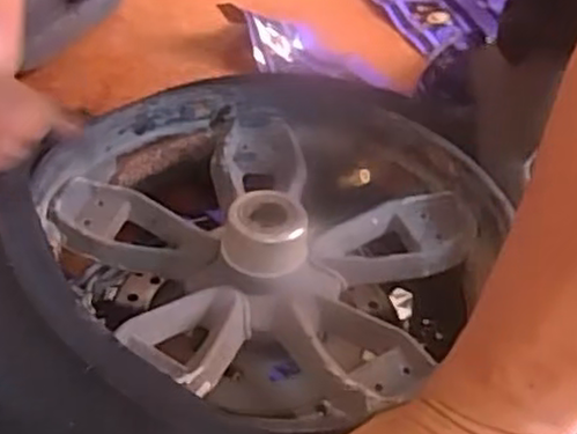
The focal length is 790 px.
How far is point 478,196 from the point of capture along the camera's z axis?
0.468 meters

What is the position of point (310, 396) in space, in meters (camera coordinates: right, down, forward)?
(0.013, 0.103, 0.449)

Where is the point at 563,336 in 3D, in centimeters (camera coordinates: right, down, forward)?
(8.5, 3.8, 25.8)

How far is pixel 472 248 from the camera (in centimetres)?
45.9

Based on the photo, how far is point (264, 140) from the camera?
51.6 cm

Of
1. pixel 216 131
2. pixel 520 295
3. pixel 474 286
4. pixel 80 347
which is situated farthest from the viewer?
pixel 216 131

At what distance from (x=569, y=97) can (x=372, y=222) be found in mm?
247

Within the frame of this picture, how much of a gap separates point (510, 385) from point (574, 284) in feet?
0.173

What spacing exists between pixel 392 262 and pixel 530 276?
200 millimetres

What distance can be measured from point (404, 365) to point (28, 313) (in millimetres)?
182

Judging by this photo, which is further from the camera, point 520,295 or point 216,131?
point 216,131

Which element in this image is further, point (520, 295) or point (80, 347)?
point (80, 347)

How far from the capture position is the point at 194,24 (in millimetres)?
756

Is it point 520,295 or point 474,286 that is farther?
point 474,286

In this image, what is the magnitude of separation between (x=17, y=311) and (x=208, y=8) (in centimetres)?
51.0

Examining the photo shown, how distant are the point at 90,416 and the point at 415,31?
0.557 m

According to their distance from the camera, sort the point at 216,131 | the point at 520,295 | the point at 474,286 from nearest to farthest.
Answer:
the point at 520,295 < the point at 474,286 < the point at 216,131

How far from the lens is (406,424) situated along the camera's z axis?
30.7 cm

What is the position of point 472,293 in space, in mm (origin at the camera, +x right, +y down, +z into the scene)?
(102, 44, 458)

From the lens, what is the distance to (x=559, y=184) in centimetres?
24.0

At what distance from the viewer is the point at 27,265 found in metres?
0.365

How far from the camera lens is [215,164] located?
50.6cm

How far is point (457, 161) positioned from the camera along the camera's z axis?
48.2 cm
